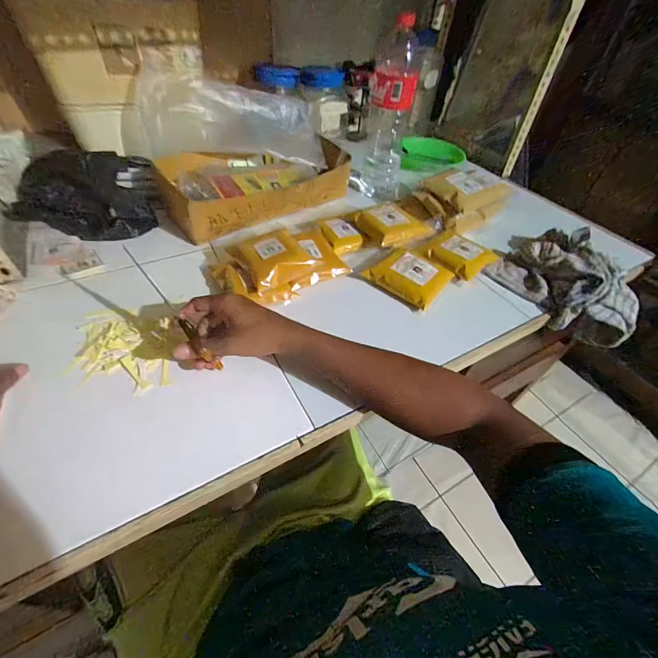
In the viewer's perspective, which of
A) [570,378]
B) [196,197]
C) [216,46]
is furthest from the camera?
[570,378]

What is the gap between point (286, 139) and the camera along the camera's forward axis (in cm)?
72.5

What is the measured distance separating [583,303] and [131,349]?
68.8 cm

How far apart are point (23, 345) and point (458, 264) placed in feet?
2.145

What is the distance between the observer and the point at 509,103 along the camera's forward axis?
2.844 feet

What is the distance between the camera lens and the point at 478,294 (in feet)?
1.884

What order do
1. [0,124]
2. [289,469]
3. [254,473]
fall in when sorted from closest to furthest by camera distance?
[254,473]
[289,469]
[0,124]

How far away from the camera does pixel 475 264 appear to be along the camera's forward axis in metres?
0.578

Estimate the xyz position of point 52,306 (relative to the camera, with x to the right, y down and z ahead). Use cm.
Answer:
(-40.0, -3.3, 48.1)

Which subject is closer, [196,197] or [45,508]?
[45,508]

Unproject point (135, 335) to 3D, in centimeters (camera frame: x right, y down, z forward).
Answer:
(-26.3, 0.9, 45.1)

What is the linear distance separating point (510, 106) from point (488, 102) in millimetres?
85

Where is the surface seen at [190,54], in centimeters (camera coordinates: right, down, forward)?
(-25.2, -49.8, 60.2)

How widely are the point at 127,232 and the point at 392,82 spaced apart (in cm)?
55.8

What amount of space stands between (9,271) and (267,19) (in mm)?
796

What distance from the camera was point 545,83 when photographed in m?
0.754

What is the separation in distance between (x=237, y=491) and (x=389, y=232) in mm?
479

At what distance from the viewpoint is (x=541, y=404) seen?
1.264 metres

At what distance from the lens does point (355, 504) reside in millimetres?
488

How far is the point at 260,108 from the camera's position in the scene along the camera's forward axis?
0.691 m

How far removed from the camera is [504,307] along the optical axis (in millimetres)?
562

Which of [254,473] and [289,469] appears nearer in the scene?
[254,473]
